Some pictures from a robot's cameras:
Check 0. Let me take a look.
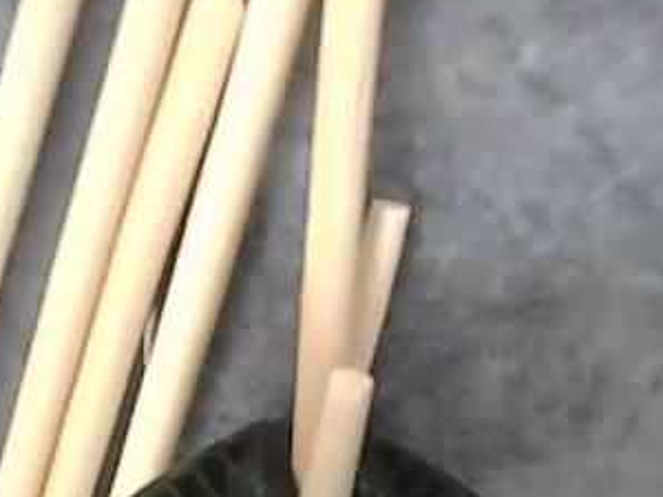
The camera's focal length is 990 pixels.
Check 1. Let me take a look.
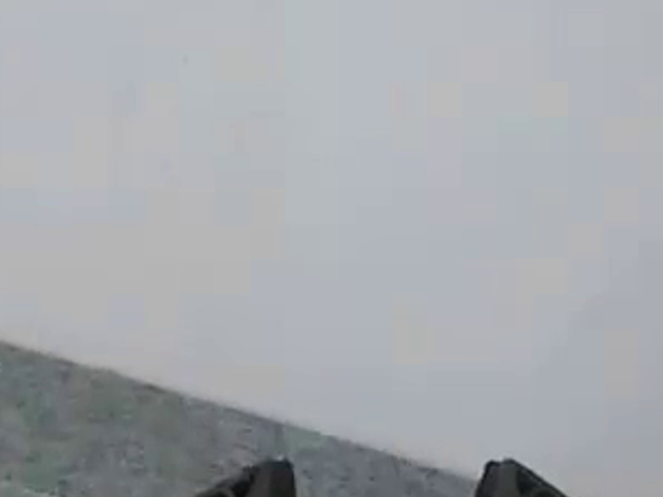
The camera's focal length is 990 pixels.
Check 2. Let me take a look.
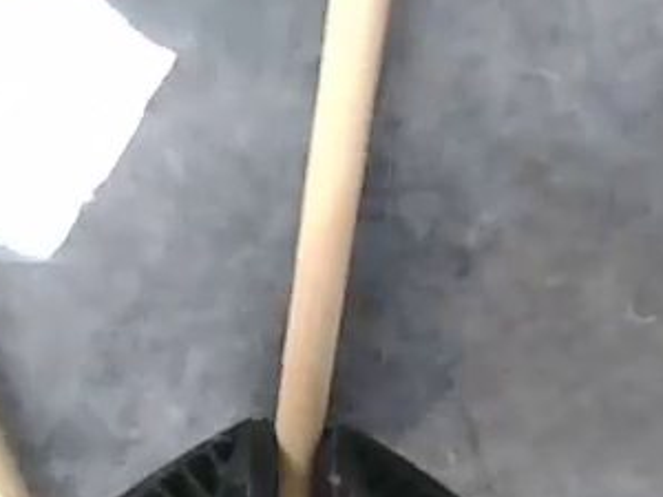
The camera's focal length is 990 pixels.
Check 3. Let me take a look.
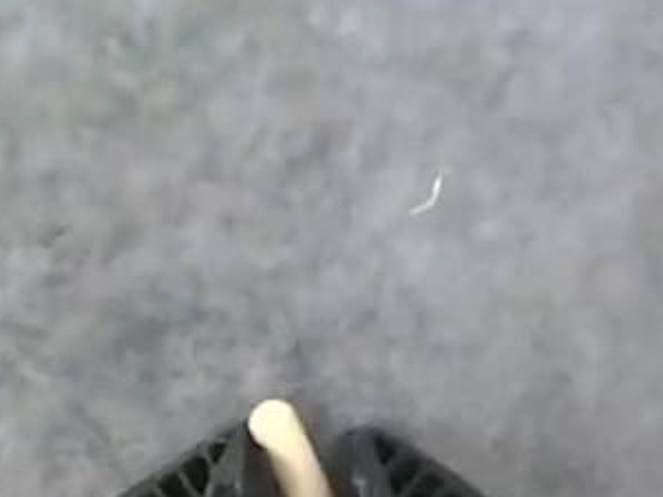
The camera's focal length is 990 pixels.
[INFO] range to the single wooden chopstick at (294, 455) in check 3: 11.1 cm
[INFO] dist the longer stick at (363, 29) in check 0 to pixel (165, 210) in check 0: 2.8 cm
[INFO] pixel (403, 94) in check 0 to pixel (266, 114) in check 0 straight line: 1.4 cm
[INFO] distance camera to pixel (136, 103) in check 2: 10.7 cm
